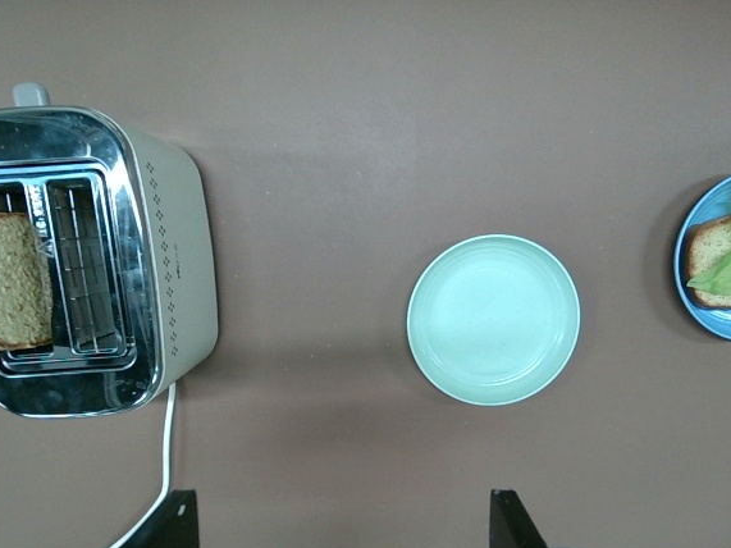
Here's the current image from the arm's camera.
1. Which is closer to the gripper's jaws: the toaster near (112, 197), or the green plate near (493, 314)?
toaster
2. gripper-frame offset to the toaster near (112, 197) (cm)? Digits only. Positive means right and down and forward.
-19.6, -13.2, 23.1
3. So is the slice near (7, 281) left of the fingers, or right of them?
left
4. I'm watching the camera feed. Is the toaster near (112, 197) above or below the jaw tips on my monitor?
above
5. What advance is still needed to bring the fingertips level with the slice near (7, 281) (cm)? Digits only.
22.3
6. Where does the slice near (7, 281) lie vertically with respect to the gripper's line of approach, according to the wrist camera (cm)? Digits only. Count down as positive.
-6.8
